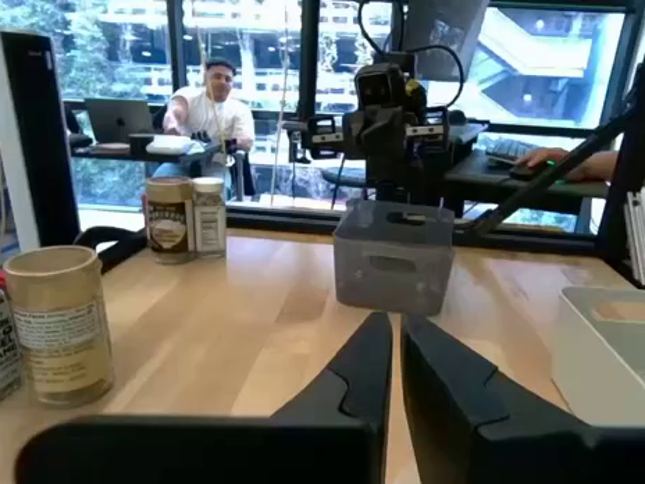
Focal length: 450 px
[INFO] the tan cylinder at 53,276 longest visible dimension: 11.9 cm
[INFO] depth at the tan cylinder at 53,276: 30.2 cm
